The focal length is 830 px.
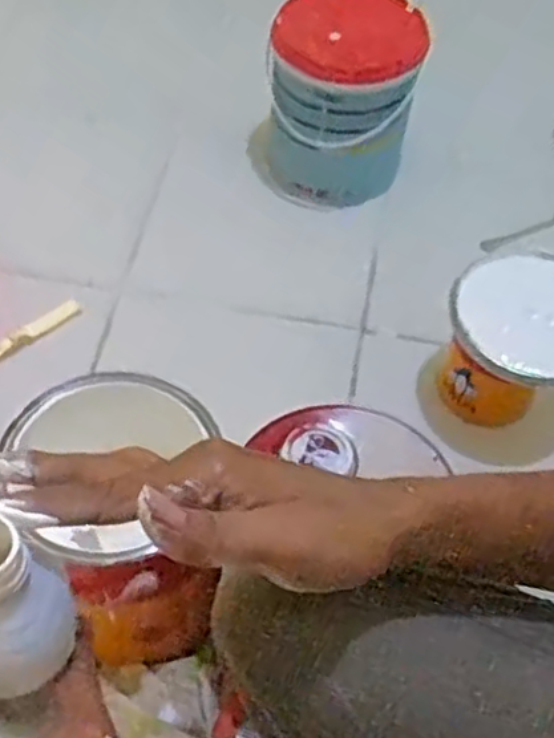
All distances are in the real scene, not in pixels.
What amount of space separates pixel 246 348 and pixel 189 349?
0.076 m

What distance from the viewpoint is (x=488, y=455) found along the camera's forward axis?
1.019 meters

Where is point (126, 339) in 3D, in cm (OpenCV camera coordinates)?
(-19.6, -3.7, 108.5)

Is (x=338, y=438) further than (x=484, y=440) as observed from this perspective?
No

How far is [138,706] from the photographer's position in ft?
2.353

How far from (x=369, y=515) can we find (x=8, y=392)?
71.5 centimetres

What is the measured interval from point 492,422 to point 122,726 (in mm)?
551

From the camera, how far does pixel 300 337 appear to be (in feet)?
3.686

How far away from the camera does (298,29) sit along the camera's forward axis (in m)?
1.112

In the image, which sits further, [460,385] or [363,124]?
[363,124]

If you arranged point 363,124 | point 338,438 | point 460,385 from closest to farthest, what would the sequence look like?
1. point 338,438
2. point 460,385
3. point 363,124

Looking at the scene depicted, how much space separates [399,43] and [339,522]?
3.026 ft

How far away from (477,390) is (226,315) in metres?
0.341

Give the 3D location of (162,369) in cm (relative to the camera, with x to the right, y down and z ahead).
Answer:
(-15.4, 0.3, 111.2)

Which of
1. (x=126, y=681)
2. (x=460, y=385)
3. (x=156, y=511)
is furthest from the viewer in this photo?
(x=460, y=385)

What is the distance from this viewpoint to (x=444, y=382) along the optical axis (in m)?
0.992

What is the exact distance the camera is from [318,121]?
110.4cm

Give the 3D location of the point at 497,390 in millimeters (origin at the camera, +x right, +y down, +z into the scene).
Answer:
(248, 28, 957)

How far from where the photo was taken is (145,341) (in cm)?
109.2

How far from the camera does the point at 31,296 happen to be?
3.462ft

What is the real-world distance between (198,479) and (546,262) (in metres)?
0.703

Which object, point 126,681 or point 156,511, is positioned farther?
point 126,681

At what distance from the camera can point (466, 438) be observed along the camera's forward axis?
1.008 metres
